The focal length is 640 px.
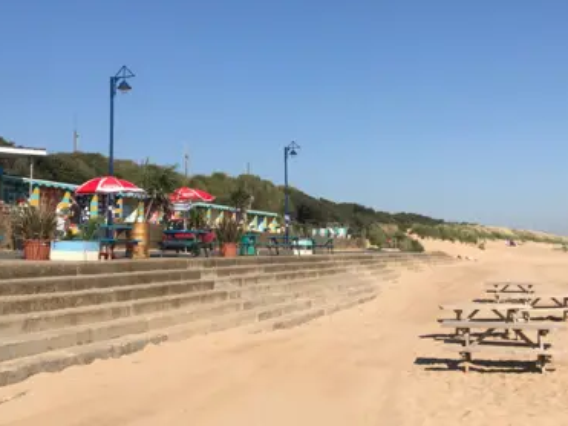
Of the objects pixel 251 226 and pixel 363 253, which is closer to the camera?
pixel 363 253

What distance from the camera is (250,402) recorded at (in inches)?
233

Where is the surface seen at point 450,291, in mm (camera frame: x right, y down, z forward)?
(4773, 2266, 18394)

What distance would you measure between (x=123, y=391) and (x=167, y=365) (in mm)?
1154

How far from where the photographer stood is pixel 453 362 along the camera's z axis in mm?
8203

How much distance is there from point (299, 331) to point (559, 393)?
4423 millimetres

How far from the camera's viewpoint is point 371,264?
21.7 m

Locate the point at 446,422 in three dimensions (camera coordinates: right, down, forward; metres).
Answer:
(1.39, 1.80, 5.48)

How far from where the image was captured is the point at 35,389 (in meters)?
5.47

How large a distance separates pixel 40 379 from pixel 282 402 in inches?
87.5

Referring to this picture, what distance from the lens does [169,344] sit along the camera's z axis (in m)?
7.87

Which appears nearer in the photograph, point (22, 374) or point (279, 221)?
point (22, 374)

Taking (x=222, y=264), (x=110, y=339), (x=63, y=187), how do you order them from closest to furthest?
(x=110, y=339)
(x=222, y=264)
(x=63, y=187)

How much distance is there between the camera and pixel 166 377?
6439 mm

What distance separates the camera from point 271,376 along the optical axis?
6966 millimetres

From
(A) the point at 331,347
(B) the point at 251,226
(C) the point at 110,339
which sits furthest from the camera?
(B) the point at 251,226

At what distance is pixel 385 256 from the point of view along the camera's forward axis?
2506 cm

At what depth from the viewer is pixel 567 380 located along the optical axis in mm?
7167

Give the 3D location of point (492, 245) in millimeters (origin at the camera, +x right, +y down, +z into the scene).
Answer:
(16966, 2713, 52594)

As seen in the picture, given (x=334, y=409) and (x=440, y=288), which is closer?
(x=334, y=409)

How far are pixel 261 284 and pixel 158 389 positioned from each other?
6342 mm

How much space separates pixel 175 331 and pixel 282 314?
10.8 feet

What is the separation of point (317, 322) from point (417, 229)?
1533 inches
